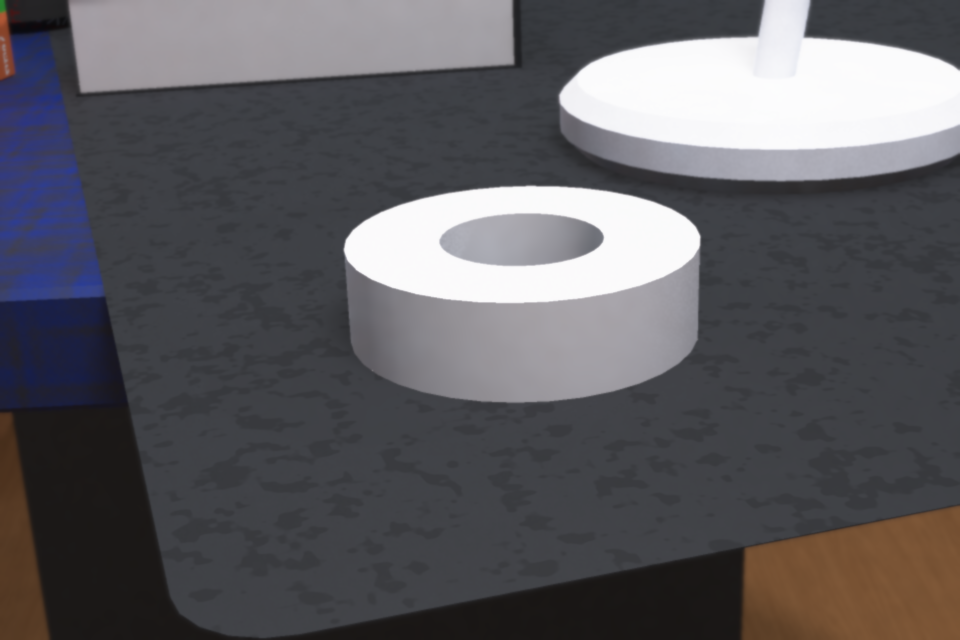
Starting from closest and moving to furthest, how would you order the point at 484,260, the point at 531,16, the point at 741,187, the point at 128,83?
the point at 484,260 < the point at 741,187 < the point at 128,83 < the point at 531,16

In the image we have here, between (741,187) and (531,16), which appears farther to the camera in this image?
(531,16)

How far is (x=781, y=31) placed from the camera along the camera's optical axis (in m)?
0.408

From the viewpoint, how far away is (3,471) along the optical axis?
81.55 inches

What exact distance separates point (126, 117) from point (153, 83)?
36 millimetres

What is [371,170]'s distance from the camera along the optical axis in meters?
0.407

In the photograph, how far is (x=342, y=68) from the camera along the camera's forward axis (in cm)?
51.1

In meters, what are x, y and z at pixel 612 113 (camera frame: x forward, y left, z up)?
(0.390, -0.034, 0.054)

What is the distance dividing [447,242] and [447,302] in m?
0.038

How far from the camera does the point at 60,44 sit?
0.585 metres

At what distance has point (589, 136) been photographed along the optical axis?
396 mm

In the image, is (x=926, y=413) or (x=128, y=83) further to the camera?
(x=128, y=83)

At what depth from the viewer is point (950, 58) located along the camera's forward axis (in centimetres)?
50.9

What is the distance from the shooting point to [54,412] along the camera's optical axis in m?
1.232

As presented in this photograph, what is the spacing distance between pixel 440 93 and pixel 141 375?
0.743 feet

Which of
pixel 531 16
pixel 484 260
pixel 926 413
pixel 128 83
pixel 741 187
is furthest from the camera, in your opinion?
pixel 531 16

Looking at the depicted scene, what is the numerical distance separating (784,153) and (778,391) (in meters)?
0.114

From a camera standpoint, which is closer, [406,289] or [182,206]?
[406,289]

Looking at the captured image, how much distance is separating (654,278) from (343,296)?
7.9 centimetres

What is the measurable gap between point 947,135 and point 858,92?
0.028 meters

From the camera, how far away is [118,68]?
19.70 inches

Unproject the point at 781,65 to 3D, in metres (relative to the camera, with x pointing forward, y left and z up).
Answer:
(0.410, -0.082, 0.069)

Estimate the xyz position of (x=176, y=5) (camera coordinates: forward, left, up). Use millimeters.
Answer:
(496, 100, 104)
